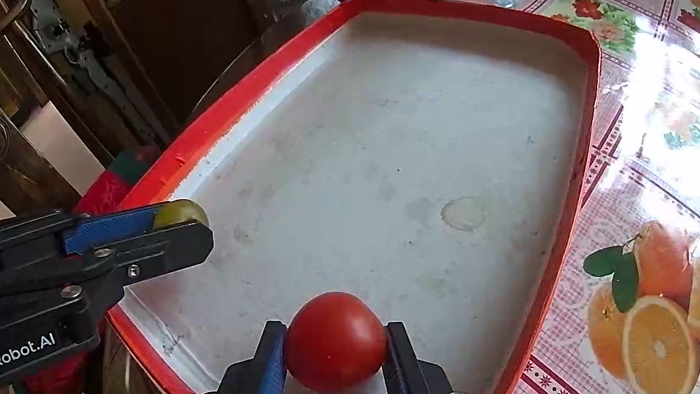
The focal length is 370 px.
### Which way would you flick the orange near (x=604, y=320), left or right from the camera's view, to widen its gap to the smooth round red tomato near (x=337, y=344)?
Right

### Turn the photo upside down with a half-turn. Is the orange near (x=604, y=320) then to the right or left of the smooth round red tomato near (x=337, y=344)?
Left

